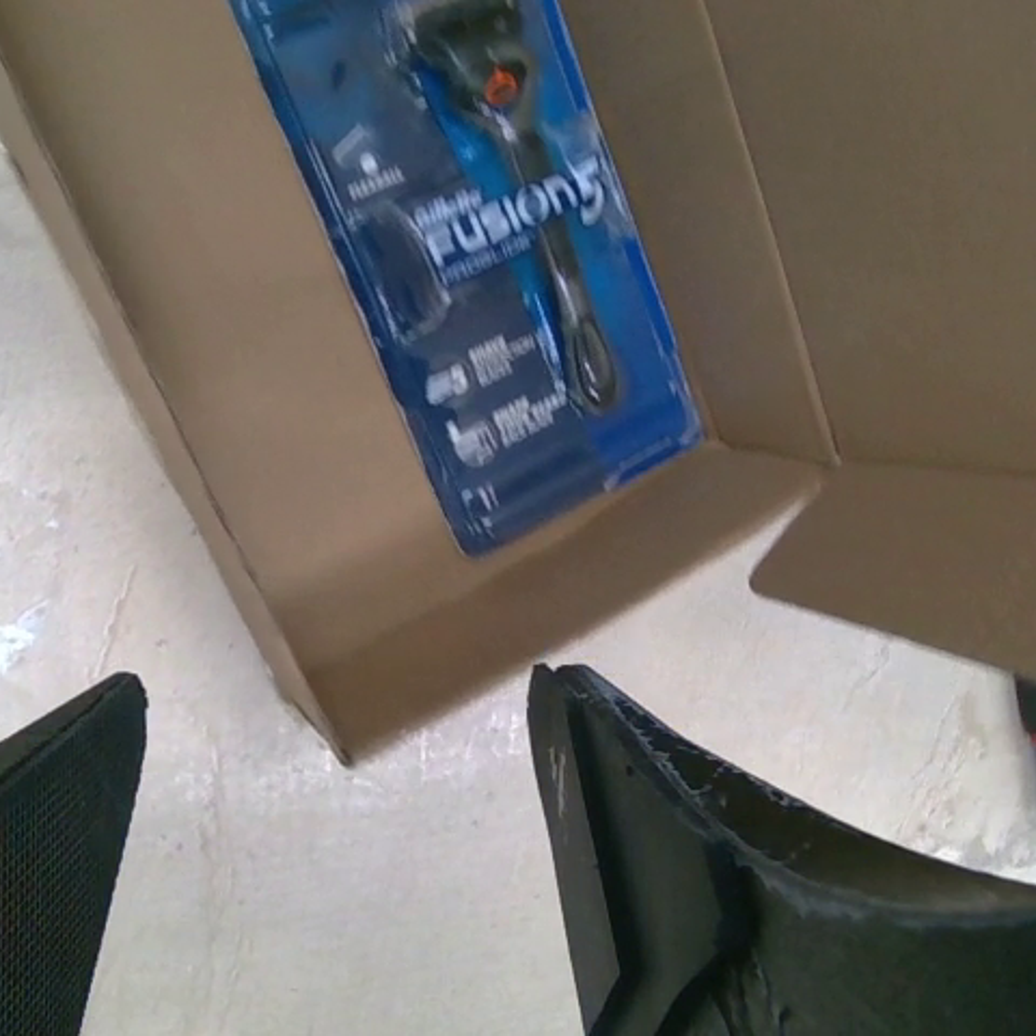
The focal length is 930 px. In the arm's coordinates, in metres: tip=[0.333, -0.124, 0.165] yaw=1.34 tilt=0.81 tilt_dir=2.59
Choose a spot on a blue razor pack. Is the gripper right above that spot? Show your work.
Blue razor pack: pixel (424, 87)
Spot straight below the gripper: (223, 566)
Gap right in the picture ≈ 0.060 m
Gap up in the picture ≈ 0.148 m
Picture right, in the arm's axes = (cos(yaw), sin(yaw)) = (cos(1.34), sin(1.34)) = (0.229, 0.973)
Picture up, in the arm's axes = (-sin(yaw), cos(yaw)) = (-0.973, 0.229)
Move = gap right · picture right + gap up · picture up = 0.060 · (0.229, 0.973) + 0.148 · (-0.973, 0.229) = (-0.130, 0.092) m
Target = tip + move = (0.333, -0.124) + (-0.130, 0.092) = (0.203, -0.032) m
Length of the move = √((-0.130)² + 0.092²) = 0.159 m
Lined up (within 0.02 m)? 0.159 ≥ 0.02, so no
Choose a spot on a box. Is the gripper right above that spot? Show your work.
Box: pixel (970, 199)
Spot straight below the gripper: (223, 566)
Gap right in the picture ≈ 0.143 m
Gap up in the picture ≈ 0.091 m
Picture right, in the arm's axes = (cos(yaw), sin(yaw)) = (cos(1.34), sin(1.34)) = (0.229, 0.973)
Picture up, in the arm's axes = (-sin(yaw), cos(yaw)) = (-0.973, 0.229)
Move = gap right · picture right + gap up · picture up = 0.143 · (0.229, 0.973) + 0.091 · (-0.973, 0.229) = (-0.056, 0.160) m
Target = tip + move = (0.333, -0.124) + (-0.056, 0.160) = (0.277, 0.036) m
Length of the move = √((-0.056)² + 0.160²) = 0.170 m
Lined up (within 0.02 m)? 0.170 ≥ 0.02, so no
